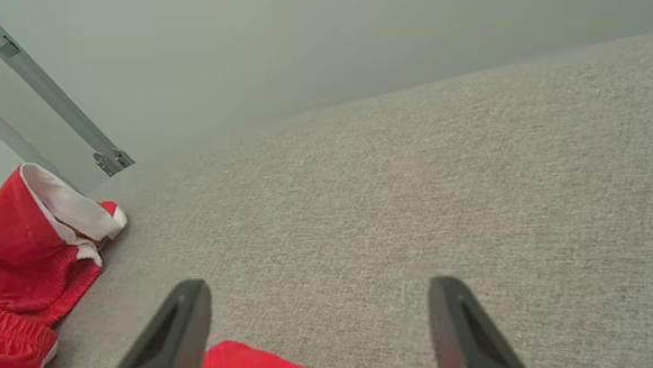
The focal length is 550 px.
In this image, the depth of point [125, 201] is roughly 483 millimetres.
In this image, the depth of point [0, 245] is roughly 352 millimetres.
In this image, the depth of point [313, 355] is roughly 225 millimetres.
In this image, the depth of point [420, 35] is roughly 631 millimetres.
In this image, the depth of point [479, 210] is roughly 238 millimetres.
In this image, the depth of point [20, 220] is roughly 354 millimetres.
